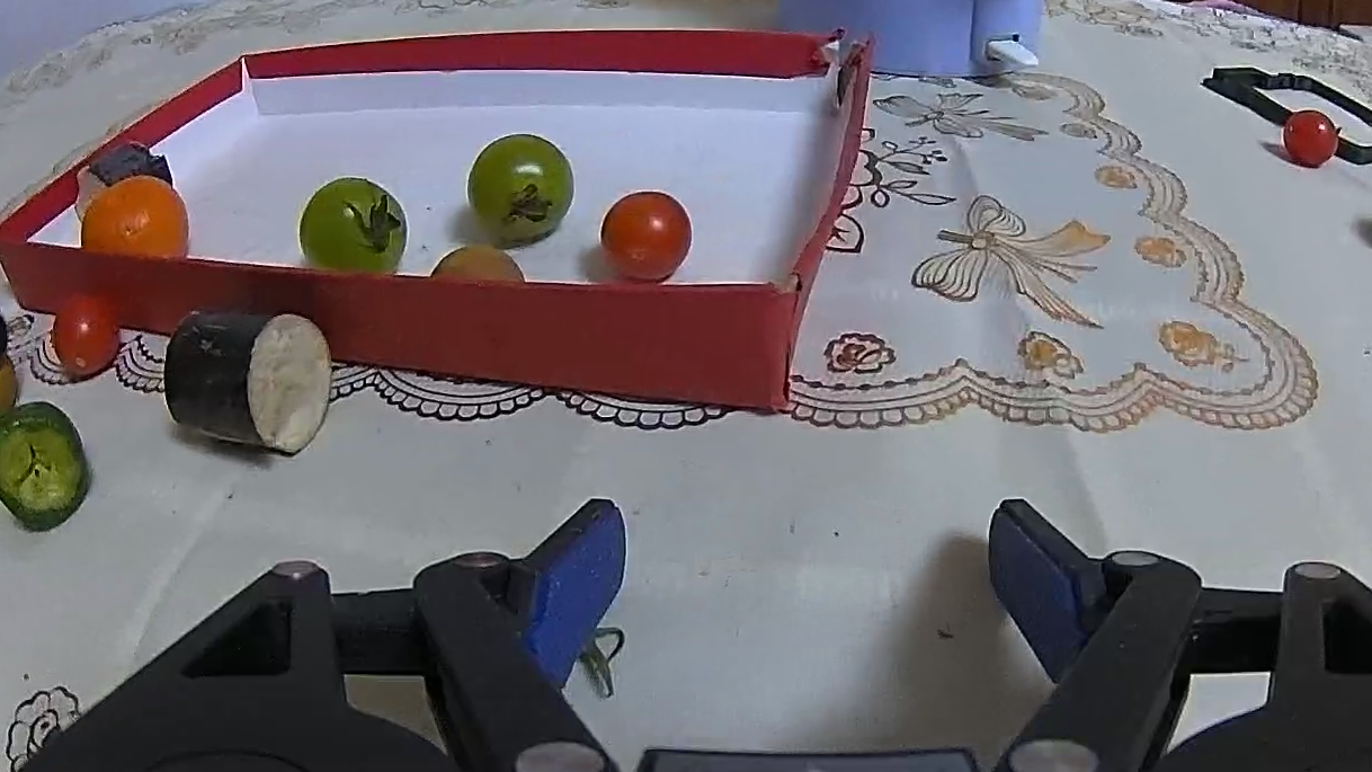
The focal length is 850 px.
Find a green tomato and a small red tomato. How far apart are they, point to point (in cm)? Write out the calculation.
Green tomato: at (520, 182), depth: about 24.8 cm
Small red tomato: at (646, 232), depth: about 23.3 cm
Offset in the image plane: about 4.7 cm
Depth offset = 24.8 - 23.3 = 1.5 cm
Total distance = sqrt(offset in the image plane^2 + depth offset^2) = sqrt(4.7^2 + 1.5^2) = 4.9 cm
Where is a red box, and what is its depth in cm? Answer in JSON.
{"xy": [751, 115], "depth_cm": 34.5}
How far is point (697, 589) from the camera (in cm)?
15.7
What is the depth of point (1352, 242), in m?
0.288
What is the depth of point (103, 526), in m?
0.151
